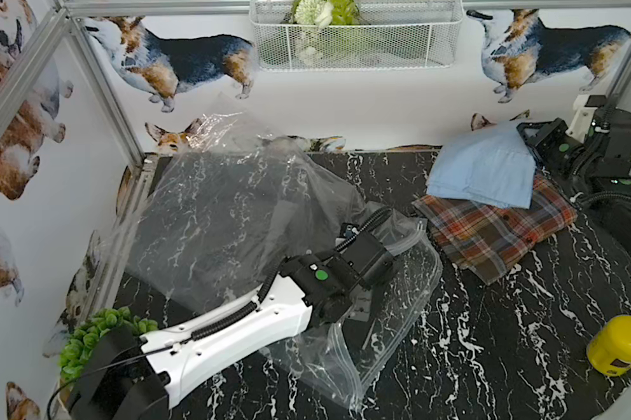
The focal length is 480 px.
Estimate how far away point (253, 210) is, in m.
1.12
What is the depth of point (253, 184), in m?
1.18
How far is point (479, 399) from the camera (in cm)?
84.6
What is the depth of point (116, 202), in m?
1.18
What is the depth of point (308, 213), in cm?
97.0
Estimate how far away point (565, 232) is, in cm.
107.4
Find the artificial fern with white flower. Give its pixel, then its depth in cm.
(322, 12), 82.9 cm
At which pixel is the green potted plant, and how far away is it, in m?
(119, 319), 0.759 m
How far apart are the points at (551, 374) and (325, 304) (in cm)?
55.1
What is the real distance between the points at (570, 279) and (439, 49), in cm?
55.6
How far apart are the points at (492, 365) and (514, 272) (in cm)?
21.5
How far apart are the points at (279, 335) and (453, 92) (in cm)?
80.3
